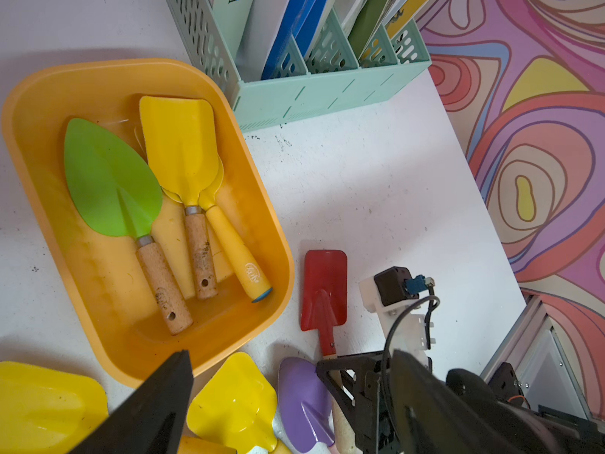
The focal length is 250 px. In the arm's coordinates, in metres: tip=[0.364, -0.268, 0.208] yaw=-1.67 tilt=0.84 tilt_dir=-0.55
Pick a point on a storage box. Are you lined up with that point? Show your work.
Storage box: at (28, 129)
Going straight down, the gripper lands at: (209, 323)
Error right in the picture ≈ -0.151 m
Error up in the picture ≈ 0.140 m
Picture right, in the arm's axes = (cos(yaw), sin(yaw)) = (cos(-1.67), sin(-1.67)) = (-0.099, -0.995)
Picture up, in the arm's axes = (-sin(yaw), cos(yaw)) = (0.995, -0.099)
Move = error right * picture right + error up * picture up = -0.151 * (-0.099, -0.995) + 0.140 * (0.995, -0.099) = (0.154, 0.136) m
Target = tip + move = (0.364, -0.268) + (0.154, 0.136) = (0.518, -0.132) m
Length of the move = sqrt(0.154^2 + 0.136^2) = 0.205 m
Lined up (within 0.02 m)? 0.205 >= 0.02, so no
